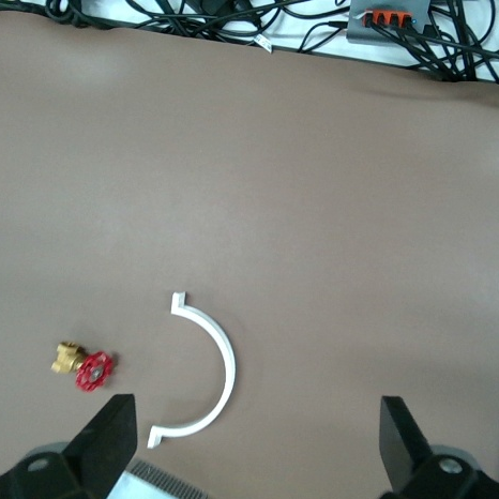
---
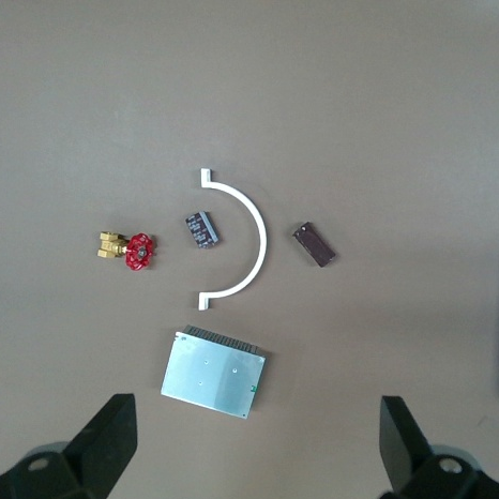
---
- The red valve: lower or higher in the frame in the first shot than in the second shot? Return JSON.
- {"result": "lower"}
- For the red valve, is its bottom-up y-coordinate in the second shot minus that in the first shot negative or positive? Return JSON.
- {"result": "positive"}
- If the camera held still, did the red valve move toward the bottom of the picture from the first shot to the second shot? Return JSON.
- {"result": "no"}
